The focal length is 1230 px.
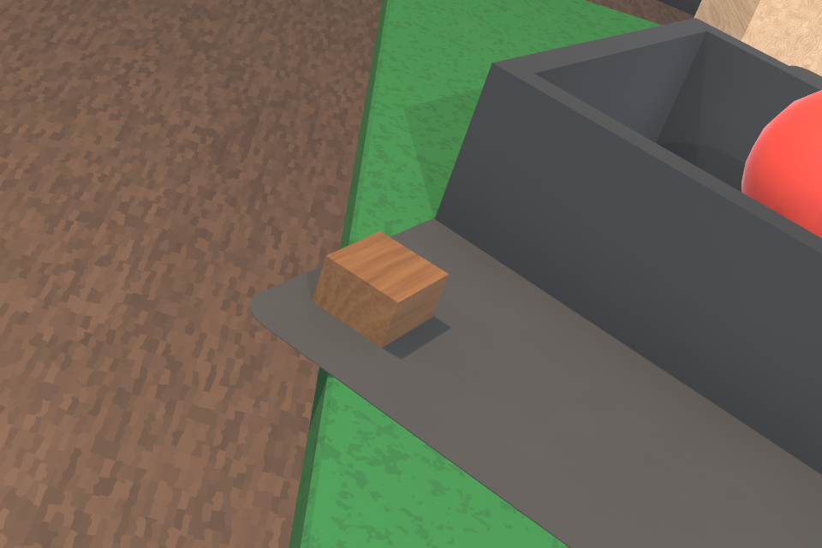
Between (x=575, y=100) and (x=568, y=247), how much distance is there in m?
0.06

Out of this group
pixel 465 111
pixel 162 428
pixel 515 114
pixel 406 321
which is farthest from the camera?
pixel 162 428

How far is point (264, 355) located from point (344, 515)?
3.716 ft

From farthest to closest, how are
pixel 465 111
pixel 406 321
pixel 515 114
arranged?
pixel 465 111 > pixel 515 114 > pixel 406 321

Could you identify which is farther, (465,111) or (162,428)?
(162,428)

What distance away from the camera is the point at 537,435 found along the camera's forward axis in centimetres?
42.2

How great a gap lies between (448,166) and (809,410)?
0.686ft

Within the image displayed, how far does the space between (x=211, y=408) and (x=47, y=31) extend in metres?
0.96

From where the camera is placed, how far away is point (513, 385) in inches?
17.46

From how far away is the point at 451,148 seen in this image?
602mm

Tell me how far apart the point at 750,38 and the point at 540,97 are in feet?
5.06

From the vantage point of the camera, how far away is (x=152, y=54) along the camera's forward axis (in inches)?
82.83

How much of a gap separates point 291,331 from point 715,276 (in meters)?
0.16

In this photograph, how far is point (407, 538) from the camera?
360 mm

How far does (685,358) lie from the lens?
1.568 feet

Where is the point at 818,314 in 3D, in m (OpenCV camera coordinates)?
(0.146, 0.015, 0.442)

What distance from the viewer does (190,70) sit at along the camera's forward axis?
209.6 cm

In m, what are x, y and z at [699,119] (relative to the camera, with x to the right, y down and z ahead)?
(0.152, -0.081, 0.649)

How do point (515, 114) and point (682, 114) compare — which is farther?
point (682, 114)

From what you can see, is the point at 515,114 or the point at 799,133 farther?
the point at 515,114

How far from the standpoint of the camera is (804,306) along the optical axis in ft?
1.46

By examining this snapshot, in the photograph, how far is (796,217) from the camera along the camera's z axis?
454 millimetres

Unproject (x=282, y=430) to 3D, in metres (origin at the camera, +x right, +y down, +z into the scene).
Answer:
(-0.144, 0.174, 1.375)
